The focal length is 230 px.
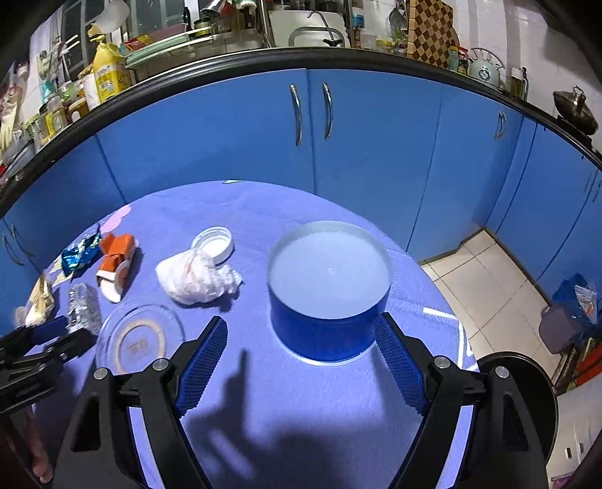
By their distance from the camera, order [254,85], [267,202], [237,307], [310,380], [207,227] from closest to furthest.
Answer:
[310,380], [237,307], [207,227], [267,202], [254,85]

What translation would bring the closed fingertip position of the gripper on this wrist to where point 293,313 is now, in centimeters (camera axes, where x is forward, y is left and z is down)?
(-2.9, 0.4, -1.1)

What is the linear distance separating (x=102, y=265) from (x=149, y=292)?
0.073 meters

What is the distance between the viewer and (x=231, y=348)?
143mm

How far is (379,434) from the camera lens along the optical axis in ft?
0.322

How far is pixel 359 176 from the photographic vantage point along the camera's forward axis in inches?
19.30

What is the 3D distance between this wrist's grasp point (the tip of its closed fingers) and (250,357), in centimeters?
4.7

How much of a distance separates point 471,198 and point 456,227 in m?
0.147

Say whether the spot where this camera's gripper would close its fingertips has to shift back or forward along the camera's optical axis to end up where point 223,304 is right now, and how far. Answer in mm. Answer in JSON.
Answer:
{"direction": "forward", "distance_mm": 39}

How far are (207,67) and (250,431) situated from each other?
0.425m

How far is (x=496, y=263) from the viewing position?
0.884 metres

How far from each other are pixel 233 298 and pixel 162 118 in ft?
1.017

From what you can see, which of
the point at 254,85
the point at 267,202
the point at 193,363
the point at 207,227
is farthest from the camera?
the point at 254,85

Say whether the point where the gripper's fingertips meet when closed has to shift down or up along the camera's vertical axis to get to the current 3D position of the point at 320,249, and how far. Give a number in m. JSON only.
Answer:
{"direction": "up", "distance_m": 0.040}

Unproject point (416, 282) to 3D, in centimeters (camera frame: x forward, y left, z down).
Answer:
(17.0, -9.4, 2.1)

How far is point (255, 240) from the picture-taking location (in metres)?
0.215

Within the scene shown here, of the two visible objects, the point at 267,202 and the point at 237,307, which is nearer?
the point at 237,307

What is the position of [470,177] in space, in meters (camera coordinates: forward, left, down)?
(0.639, -0.621, -0.285)

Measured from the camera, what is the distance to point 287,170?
417mm

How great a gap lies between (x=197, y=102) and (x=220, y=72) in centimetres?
6.0

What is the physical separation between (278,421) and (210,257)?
129 millimetres

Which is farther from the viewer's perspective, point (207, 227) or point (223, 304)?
point (207, 227)

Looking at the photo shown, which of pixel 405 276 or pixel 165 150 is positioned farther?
pixel 165 150

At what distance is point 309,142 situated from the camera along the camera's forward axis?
39.2cm

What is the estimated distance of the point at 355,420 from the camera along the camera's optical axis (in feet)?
0.350

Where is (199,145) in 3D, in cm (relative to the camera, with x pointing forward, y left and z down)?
(32.2, 16.5, -18.1)

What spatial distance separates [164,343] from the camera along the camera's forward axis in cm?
14.4
